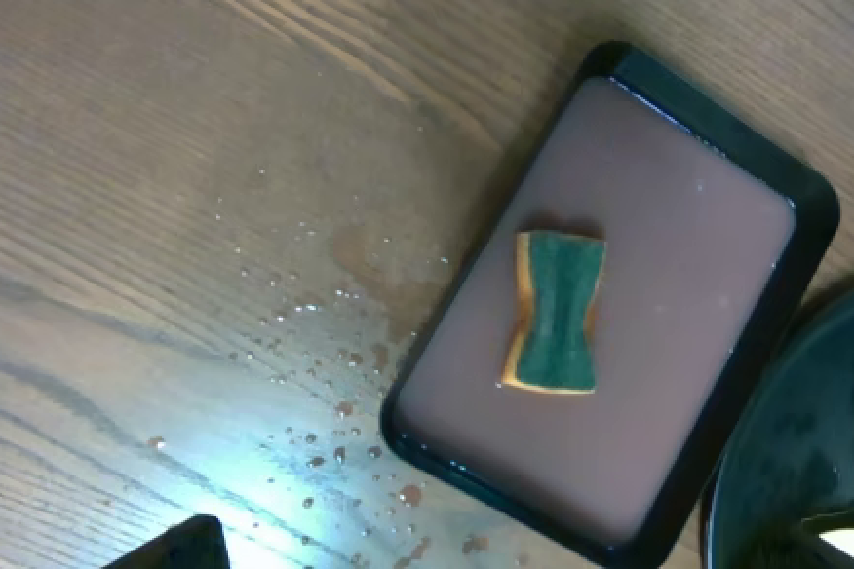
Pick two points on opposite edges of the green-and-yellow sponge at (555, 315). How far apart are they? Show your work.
Actual size ≈ 9.2 cm
Endpoints: (547, 393), (564, 234)
Size in the image = √((564 − 547)² + (393 − 234)²) = 160 px
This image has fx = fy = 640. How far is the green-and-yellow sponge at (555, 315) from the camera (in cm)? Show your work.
Distance = focal length × actual size ÷ size in the image = 640 × 9.2 ÷ 160 = 36.8 cm
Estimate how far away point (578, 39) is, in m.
0.401
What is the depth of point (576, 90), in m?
0.396
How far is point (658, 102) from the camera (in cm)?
40.1
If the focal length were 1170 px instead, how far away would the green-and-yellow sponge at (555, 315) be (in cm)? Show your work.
Distance = focal length × actual size ÷ size in the image = 1170 × 9.2 ÷ 160 = 67.3 cm
